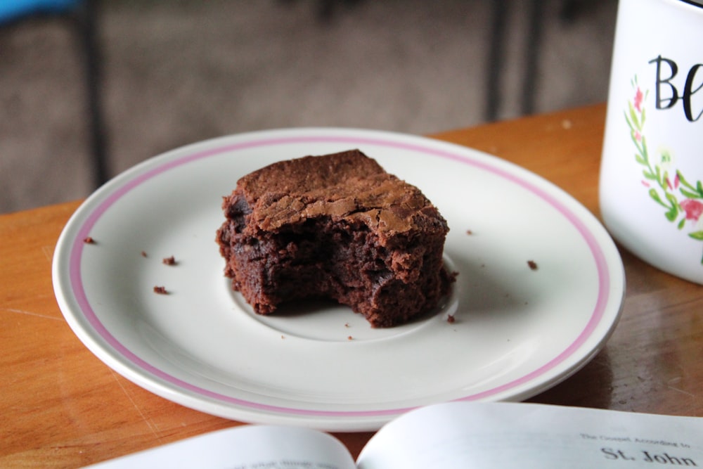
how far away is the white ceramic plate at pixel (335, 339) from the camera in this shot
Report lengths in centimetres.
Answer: 30.5 cm
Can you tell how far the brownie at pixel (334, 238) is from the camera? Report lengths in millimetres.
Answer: 314 mm
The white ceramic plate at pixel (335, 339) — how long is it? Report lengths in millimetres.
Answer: 151 mm
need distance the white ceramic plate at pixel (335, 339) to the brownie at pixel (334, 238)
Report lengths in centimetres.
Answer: 2.8 cm
